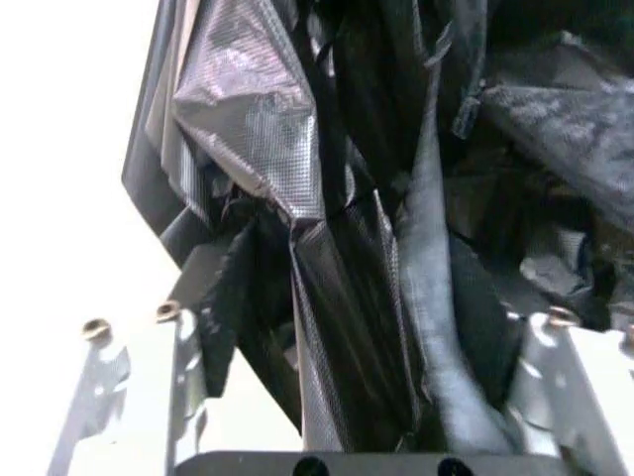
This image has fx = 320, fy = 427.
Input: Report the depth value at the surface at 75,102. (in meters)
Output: 0.213 m or so.
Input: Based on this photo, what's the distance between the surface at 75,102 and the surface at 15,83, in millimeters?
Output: About 31 mm apart.
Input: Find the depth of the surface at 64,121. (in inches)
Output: Estimated at 8.4 in.
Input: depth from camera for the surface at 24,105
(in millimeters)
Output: Close to 204 mm.
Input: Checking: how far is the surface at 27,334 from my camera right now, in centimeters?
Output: Close to 22.9 cm.
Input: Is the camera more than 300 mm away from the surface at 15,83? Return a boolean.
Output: false
